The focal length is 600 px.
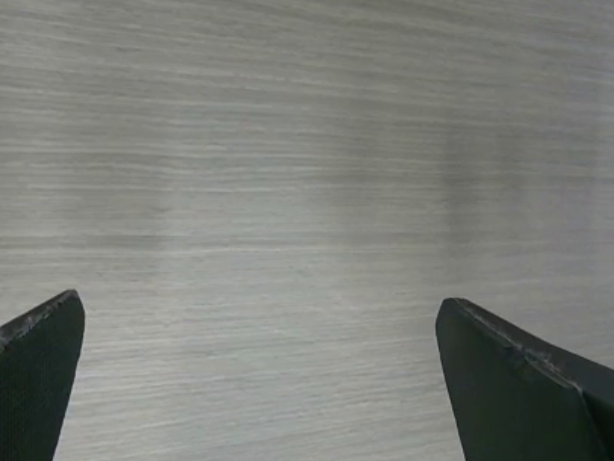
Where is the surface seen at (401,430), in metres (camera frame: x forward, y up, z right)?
(0.420, -0.140, 0.066)

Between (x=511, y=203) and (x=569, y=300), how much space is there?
10.1 cm

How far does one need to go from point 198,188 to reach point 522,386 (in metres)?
0.270

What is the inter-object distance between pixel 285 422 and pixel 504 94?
0.926ft

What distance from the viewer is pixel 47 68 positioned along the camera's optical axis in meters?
0.308

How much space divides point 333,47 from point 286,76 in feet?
0.128

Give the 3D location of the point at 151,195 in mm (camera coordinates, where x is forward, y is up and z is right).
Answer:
(336, 20, -89)

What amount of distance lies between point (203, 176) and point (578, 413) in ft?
0.944

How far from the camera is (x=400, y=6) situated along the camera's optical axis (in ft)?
1.316

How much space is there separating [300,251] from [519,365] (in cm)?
27.9

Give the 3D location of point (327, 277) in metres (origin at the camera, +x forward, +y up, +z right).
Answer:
(0.388, -0.030, 0.013)

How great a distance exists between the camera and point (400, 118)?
15.98 inches

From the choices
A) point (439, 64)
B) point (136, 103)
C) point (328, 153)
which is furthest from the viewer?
point (439, 64)

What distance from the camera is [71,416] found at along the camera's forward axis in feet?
1.058

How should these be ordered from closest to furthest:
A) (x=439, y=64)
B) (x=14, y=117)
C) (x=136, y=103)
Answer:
(x=14, y=117) → (x=136, y=103) → (x=439, y=64)

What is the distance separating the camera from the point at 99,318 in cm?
32.6

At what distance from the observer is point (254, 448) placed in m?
0.372

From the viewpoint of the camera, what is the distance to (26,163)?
0.306 meters

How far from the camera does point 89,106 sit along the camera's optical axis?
1.044 feet

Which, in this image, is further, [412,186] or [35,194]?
[412,186]

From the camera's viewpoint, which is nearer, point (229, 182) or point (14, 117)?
point (14, 117)

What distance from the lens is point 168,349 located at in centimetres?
34.5

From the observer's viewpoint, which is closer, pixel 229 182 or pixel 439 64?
pixel 229 182
